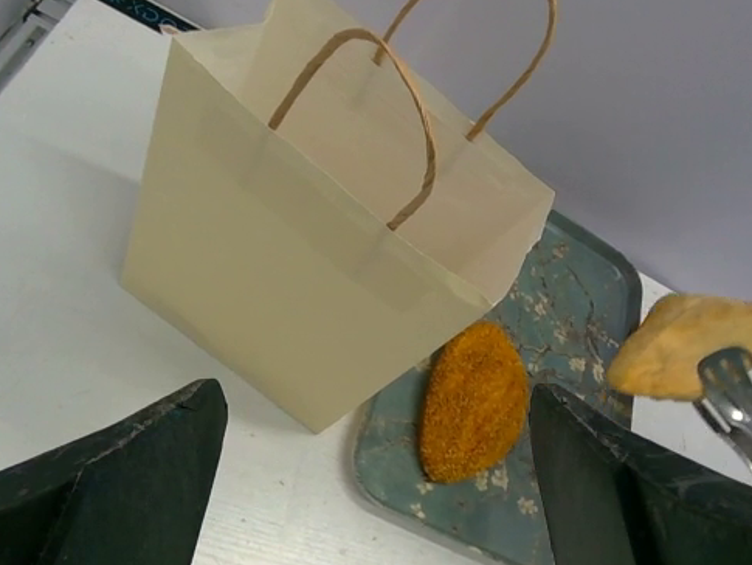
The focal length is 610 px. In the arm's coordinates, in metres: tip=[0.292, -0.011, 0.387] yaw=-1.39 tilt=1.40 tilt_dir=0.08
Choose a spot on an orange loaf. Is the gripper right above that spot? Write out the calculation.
Orange loaf: at (475, 410)
Going straight down, the gripper lands at: (144, 562)
Gap right in the image ≈ 0.250 m
Gap up in the image ≈ 0.139 m
Image right, in the arm's axes = (cos(yaw), sin(yaw)) = (cos(-1.39), sin(-1.39)) = (0.180, -0.984)
Image up, in the arm's axes = (-sin(yaw), cos(yaw)) = (0.984, 0.180)
Move = gap right × image right + gap up × image up = 0.250 × (0.180, -0.984) + 0.139 × (0.984, 0.180) = (0.182, -0.221) m
New position = tip + move = (0.292, -0.011) + (0.182, -0.221) = (0.474, -0.232) m
Length of the move = √(0.182² + (-0.221)²) = 0.286 m
Lined up (within 0.02 m)? 0.286 ≥ 0.02, so no
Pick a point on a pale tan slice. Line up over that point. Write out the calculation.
Pale tan slice: at (684, 328)
Going straight down, the gripper lands at: (144, 562)
Gap right in the image ≈ 0.295 m
Gap up in the image ≈ 0.145 m
Image right, in the arm's axes = (cos(yaw), sin(yaw)) = (cos(-1.39), sin(-1.39)) = (0.180, -0.984)
Image up, in the arm's axes = (-sin(yaw), cos(yaw)) = (0.984, 0.180)
Move = gap right × image right + gap up × image up = 0.295 × (0.180, -0.984) + 0.145 × (0.984, 0.180) = (0.196, -0.264) m
New position = tip + move = (0.292, -0.011) + (0.196, -0.264) = (0.488, -0.275) m
Length of the move = √(0.196² + (-0.264)²) = 0.329 m
Lined up to begin with (within 0.02 m)? 0.329 ≥ 0.02, so no
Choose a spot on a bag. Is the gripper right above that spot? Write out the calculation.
Bag: at (309, 239)
Going straight down, the gripper lands at: (144, 562)
Gap right in the image ≈ 0.030 m
Gap up in the image ≈ 0.154 m
Image right, in the arm's axes = (cos(yaw), sin(yaw)) = (cos(-1.39), sin(-1.39)) = (0.180, -0.984)
Image up, in the arm's axes = (-sin(yaw), cos(yaw)) = (0.984, 0.180)
Move = gap right × image right + gap up × image up = 0.030 × (0.180, -0.984) + 0.154 × (0.984, 0.180) = (0.157, -0.002) m
New position = tip + move = (0.292, -0.011) + (0.157, -0.002) = (0.449, -0.013) m
Length of the move = √(0.157² + (-0.002)²) = 0.157 m
Lined up (within 0.02 m)? 0.157 ≥ 0.02, so no
